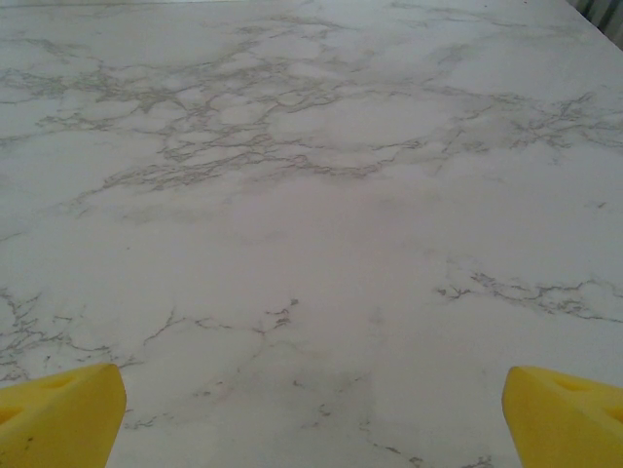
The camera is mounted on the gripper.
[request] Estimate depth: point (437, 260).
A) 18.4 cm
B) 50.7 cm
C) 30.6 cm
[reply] A)
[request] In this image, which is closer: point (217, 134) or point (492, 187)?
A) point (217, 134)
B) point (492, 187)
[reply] B)
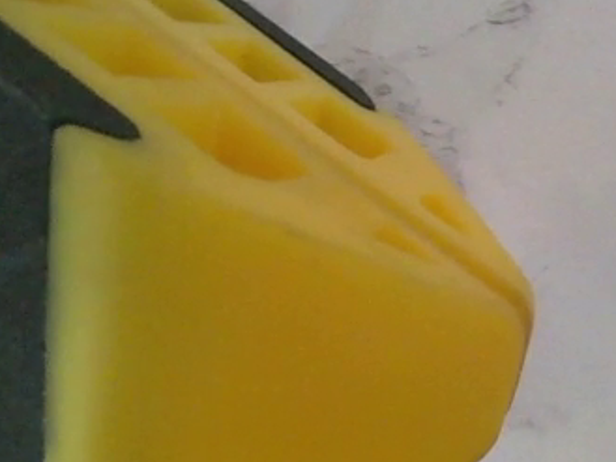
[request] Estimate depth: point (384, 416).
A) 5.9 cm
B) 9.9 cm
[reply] A)
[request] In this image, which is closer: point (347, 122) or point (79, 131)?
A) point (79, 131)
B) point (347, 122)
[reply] A)
